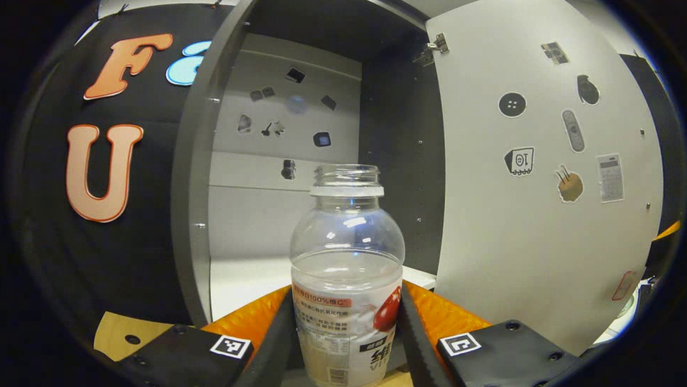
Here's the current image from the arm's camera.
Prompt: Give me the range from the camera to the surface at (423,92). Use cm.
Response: That's 37.1 cm.

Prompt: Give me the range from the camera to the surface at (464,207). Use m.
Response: I'd say 0.293 m.

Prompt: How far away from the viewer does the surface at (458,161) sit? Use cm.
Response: Somewhere near 30.5 cm.

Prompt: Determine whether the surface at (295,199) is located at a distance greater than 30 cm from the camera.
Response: Yes.

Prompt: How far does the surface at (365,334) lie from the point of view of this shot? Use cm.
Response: Around 9.6 cm.

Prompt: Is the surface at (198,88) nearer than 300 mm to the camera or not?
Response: Yes.

